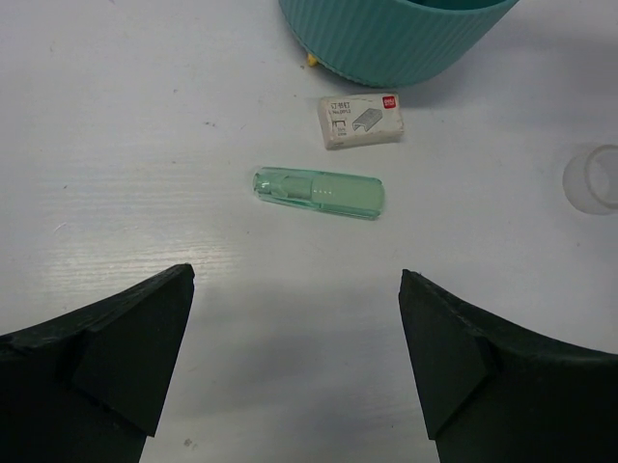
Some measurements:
- the small white eraser at (354,120) L-R distance from jaws (centimeters; use signs: + is left): -3.5
- estimated depth of the small white eraser at (354,120) (centimeters): 24.8
